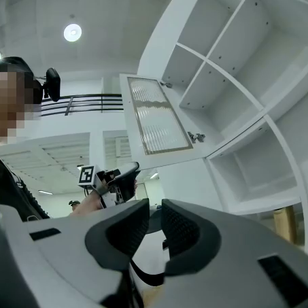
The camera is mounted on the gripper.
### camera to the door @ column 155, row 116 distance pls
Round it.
It's 0.5m away.

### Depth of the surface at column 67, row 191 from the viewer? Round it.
The camera is 4.4m from the surface at column 67, row 191.

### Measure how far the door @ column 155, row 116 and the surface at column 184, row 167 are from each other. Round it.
Estimated: 0.7m.

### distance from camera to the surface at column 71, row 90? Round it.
Roughly 2.4m from the viewpoint.

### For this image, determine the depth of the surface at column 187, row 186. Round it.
Around 1.0m.

